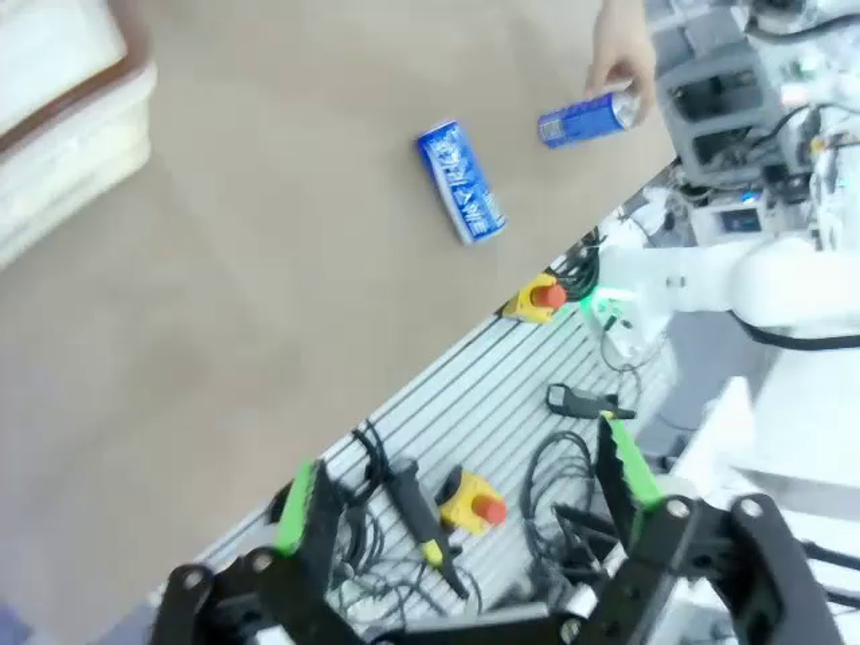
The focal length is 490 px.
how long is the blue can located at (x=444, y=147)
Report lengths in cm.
13 cm
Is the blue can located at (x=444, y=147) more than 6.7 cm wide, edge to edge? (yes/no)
No
